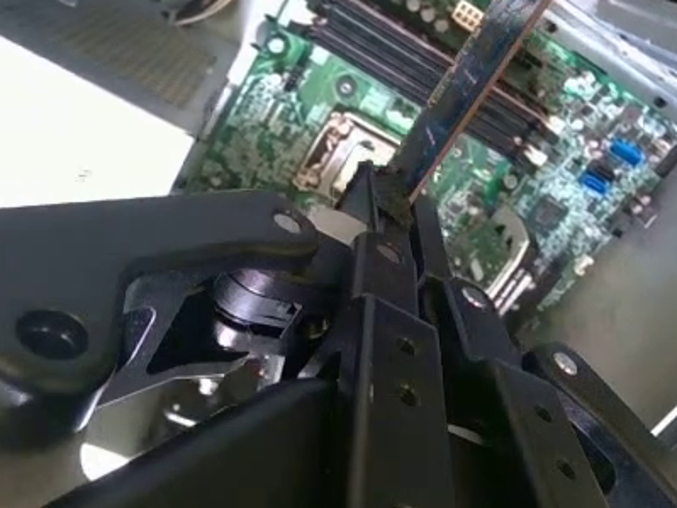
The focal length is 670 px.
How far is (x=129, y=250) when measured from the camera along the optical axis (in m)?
0.09

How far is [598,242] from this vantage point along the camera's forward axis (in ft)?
1.38

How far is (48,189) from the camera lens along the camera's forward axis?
24.3 centimetres

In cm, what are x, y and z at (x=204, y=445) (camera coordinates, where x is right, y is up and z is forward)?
(-1.4, -2.0, 7.1)

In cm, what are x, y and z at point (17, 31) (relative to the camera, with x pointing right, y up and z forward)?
(-10.7, 7.4, 22.6)

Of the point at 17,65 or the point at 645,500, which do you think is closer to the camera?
the point at 645,500

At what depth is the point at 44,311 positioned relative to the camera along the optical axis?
0.07m

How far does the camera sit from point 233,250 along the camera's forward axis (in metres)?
0.10

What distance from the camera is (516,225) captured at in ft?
1.19

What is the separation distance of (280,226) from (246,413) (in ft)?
0.12

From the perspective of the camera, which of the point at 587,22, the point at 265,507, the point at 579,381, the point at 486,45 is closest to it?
the point at 265,507

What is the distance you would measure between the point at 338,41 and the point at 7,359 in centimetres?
31.4

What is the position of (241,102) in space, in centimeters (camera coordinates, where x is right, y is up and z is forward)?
(-5.3, 8.4, 37.4)

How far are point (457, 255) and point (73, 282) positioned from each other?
33.8cm

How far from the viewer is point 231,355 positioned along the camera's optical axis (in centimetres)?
10.8

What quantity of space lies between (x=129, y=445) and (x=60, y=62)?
0.536ft

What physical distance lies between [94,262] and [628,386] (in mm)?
340

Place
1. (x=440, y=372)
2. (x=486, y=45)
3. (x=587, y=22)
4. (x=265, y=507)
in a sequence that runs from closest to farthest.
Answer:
(x=265, y=507) → (x=440, y=372) → (x=486, y=45) → (x=587, y=22)

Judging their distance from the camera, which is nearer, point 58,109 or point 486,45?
point 486,45

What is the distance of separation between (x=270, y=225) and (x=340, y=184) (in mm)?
288

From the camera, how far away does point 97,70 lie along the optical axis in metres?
0.24

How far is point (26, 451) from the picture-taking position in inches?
2.66

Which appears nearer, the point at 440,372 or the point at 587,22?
the point at 440,372
